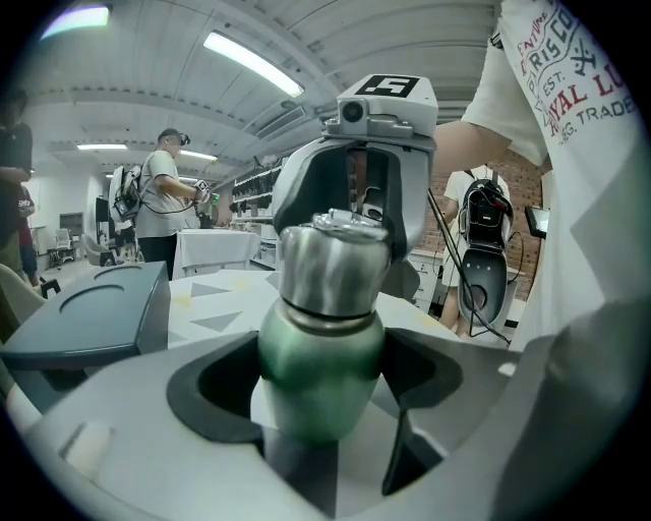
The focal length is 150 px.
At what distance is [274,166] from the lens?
103.45 inches

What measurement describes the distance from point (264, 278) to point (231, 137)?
13.342 ft

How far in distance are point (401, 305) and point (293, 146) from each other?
11.758 feet

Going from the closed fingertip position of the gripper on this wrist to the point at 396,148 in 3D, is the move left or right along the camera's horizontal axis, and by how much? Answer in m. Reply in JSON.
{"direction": "right", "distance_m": 0.056}

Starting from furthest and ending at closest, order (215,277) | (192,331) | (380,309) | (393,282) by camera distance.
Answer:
(393,282) > (215,277) > (380,309) > (192,331)

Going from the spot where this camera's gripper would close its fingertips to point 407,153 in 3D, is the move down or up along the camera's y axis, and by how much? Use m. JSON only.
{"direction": "up", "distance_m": 0.141}

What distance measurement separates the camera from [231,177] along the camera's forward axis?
4528 millimetres

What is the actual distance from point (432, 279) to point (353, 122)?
1.702 m

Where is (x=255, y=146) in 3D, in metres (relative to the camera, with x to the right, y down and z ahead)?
(-1.564, -2.669, 3.012)

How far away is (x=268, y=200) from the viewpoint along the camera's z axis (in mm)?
2562

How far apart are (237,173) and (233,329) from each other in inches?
225.24

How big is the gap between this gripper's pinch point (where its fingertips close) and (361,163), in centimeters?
15.3

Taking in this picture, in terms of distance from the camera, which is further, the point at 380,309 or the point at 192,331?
the point at 380,309

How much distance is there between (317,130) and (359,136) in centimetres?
296.0

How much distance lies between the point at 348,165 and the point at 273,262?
2.716 metres

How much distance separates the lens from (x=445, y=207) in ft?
5.278

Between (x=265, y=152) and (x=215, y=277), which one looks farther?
(x=265, y=152)

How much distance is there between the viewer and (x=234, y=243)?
1134mm

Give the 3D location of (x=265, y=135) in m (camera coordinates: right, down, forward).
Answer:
(-1.061, -2.339, 2.383)

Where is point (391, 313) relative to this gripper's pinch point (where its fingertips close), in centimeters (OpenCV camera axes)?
(12.7, 5.6, 16.3)

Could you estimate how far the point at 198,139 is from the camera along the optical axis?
2.537 meters

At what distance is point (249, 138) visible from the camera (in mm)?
2726

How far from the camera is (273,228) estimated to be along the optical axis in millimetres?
2607

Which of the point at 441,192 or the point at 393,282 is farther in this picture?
the point at 441,192

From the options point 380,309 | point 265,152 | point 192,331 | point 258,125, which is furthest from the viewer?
point 265,152

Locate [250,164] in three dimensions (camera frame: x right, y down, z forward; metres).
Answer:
(-2.093, -2.772, 3.892)

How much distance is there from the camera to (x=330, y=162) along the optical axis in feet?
0.413
